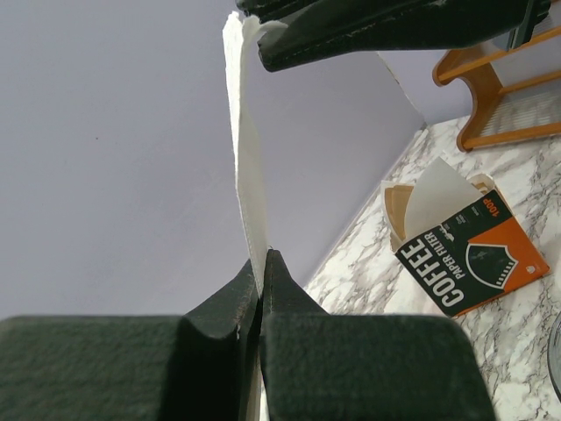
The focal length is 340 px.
Is distance camera to the point at (330, 149) smaller than 200 centimetres?
Yep.

Can you measure the point at (385, 195) to the point at (337, 167) in cm?
40.0

Along the viewing direction, how far away is the point at (274, 68) in cm?
10.4

Please tell me the depth of the point at (295, 163) as seen from the camera. [cm]
76.4

closer to camera: the point at (436, 151) or the point at (385, 195)?
point at (385, 195)

If you stretched a string from the point at (330, 149) straight to the point at (274, 68), how long would it be in cm?
71.9

Give the depth of the point at (258, 303) relative to the camera. [cm]
9.4

distance from camera to the point at (337, 167) in cm?
81.6

